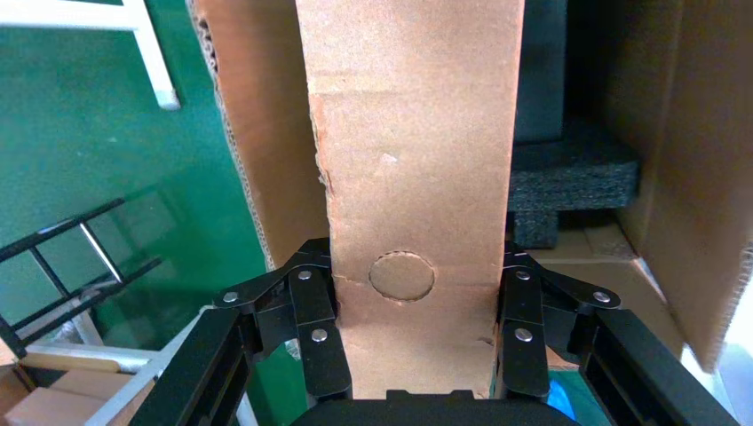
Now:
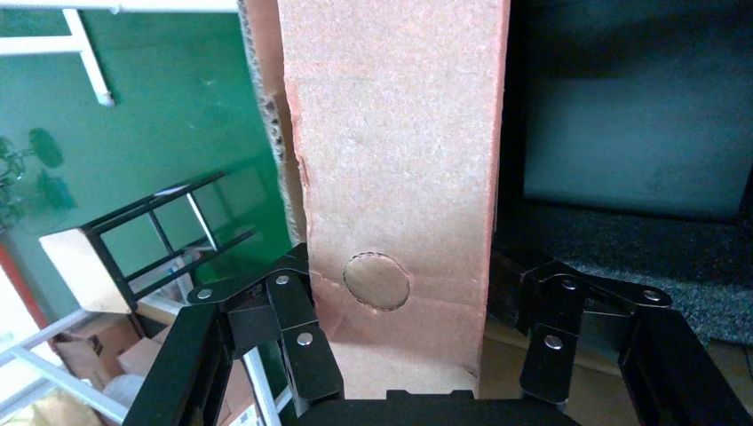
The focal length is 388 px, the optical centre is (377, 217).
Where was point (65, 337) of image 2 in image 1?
out of view
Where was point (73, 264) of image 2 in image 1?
out of view
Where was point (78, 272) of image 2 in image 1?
out of view
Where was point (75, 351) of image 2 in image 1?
out of view
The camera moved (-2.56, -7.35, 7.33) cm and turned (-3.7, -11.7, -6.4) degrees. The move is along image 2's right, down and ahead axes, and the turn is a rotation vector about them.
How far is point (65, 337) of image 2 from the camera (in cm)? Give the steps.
Match in image 1: out of view, so can't triangulate
Depth ≈ 128.6 cm
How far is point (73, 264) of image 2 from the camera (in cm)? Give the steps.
Match in image 1: out of view, so can't triangulate
Depth ≈ 119.6 cm
